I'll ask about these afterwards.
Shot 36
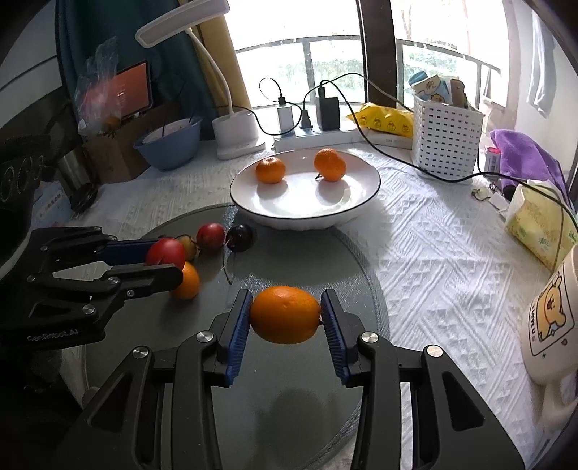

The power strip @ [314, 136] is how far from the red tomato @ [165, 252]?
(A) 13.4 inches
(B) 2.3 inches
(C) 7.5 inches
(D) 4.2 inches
A
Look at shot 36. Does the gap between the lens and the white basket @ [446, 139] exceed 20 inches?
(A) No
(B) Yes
A
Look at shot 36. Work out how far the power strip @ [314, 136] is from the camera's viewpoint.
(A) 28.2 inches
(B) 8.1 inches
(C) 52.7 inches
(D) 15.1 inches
D
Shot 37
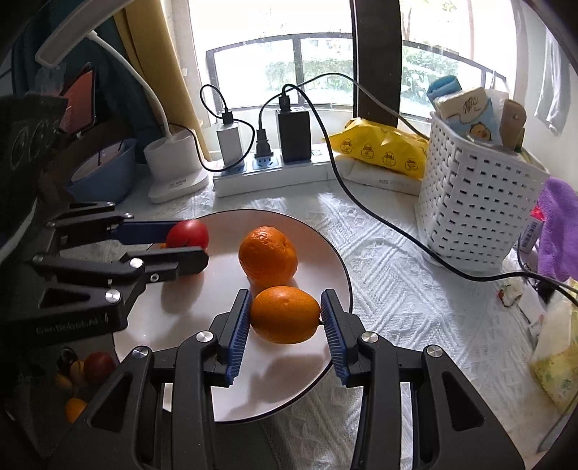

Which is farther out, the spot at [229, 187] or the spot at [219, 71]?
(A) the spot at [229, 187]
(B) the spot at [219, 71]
B
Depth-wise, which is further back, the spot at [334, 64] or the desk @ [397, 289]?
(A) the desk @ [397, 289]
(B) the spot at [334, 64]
B
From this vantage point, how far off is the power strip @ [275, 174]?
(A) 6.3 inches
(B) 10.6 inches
B
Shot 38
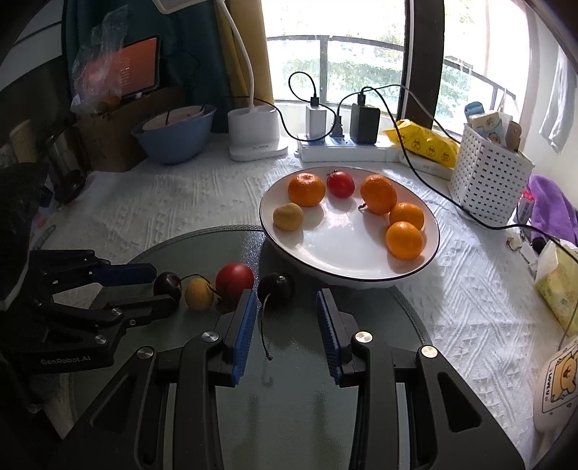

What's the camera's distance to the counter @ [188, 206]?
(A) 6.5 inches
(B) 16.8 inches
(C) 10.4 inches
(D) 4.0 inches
C
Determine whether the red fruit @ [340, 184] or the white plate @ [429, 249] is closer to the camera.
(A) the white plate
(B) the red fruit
A
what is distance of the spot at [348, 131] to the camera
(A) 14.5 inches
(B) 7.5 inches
A
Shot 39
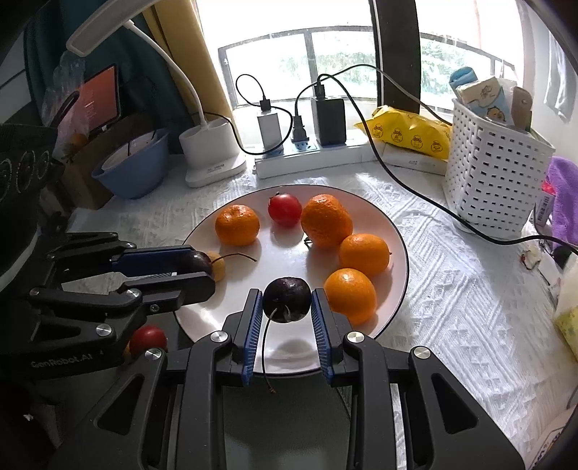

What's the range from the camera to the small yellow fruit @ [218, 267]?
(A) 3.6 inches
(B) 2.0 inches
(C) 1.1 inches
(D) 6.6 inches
D
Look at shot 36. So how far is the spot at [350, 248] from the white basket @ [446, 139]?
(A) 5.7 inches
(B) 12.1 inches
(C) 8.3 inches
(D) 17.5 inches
C
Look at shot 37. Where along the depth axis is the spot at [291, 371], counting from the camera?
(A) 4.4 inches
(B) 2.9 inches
A
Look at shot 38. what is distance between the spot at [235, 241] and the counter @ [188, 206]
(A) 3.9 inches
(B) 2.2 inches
A
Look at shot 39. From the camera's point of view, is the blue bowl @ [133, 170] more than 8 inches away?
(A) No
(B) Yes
B
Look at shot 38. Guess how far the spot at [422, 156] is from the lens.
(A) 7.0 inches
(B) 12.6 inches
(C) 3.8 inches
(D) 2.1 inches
B
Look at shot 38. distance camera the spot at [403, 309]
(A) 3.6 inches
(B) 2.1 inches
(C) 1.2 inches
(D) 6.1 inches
D
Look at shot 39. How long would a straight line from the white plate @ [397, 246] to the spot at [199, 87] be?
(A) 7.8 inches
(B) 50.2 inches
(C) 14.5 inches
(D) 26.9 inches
C
